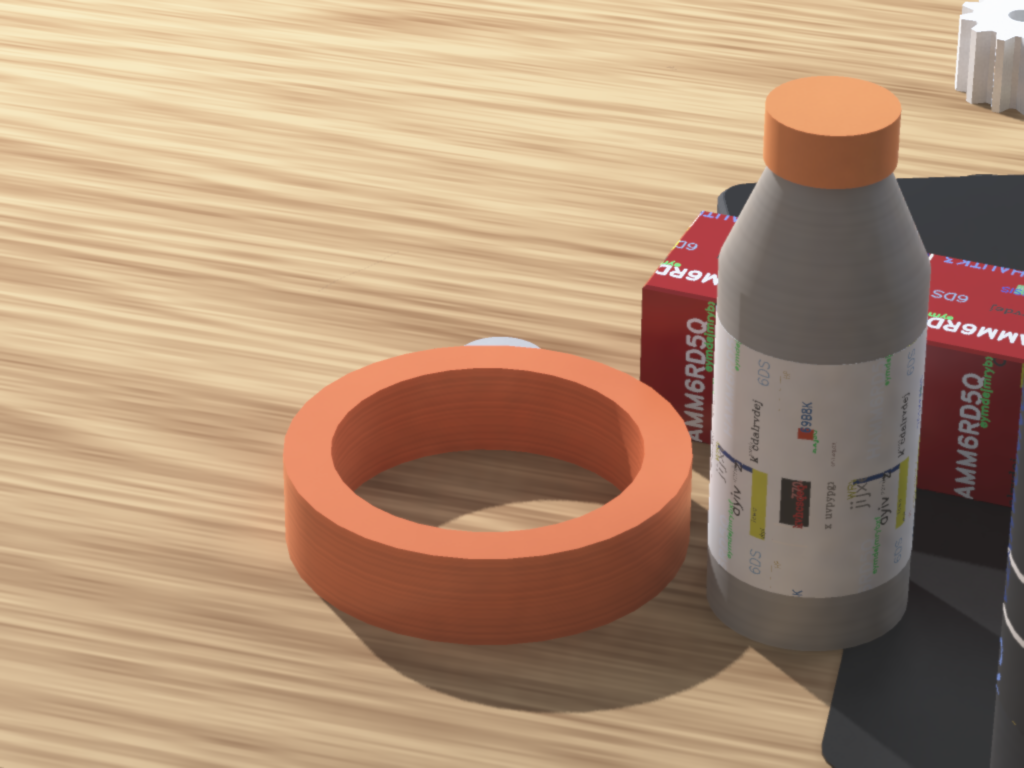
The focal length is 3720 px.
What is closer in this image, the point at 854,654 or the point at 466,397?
the point at 854,654

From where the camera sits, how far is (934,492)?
3.037ft

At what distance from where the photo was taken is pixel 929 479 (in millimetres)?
924

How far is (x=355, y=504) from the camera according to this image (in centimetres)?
87.6

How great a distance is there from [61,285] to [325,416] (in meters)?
0.136

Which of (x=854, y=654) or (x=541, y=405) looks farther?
(x=541, y=405)

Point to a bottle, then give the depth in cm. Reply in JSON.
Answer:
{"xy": [818, 378], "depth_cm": 82.8}

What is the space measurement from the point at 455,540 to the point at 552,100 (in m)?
0.282

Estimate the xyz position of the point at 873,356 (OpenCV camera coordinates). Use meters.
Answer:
(0.080, -0.006, 0.828)

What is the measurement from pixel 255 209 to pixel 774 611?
0.256m

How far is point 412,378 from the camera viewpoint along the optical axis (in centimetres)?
92.7

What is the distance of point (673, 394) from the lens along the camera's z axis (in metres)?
0.941

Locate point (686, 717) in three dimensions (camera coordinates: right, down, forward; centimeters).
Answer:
(4.0, 7.6, 84.4)

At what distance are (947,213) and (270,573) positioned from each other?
0.811ft

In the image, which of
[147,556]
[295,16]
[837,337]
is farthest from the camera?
[295,16]

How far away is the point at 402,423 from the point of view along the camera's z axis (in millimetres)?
932

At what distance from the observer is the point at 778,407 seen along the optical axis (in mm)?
835

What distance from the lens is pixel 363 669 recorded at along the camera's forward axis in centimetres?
86.0
